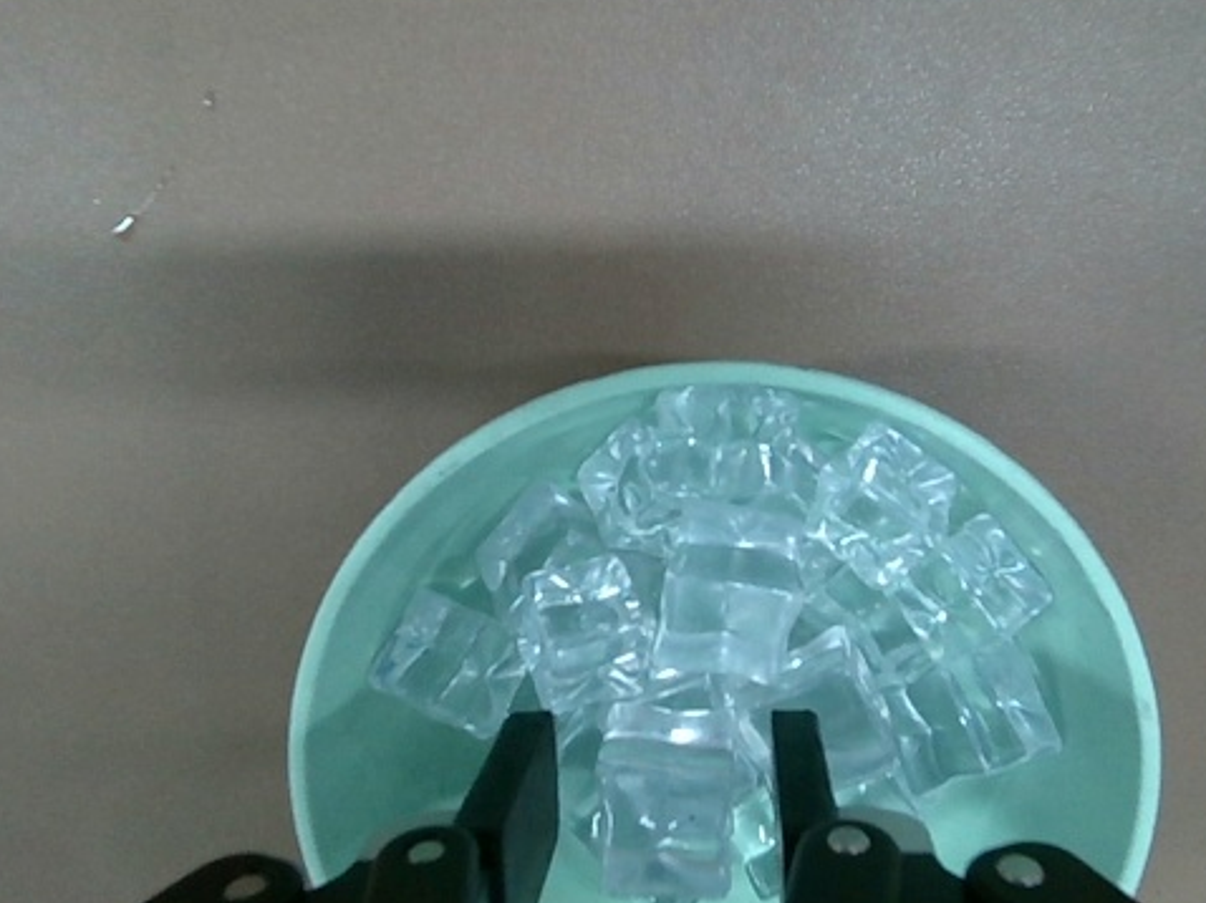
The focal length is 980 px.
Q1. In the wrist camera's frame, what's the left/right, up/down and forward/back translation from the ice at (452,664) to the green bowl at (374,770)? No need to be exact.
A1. Left 0.01 m, down 0.02 m, back 0.00 m

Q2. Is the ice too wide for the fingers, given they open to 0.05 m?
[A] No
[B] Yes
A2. A

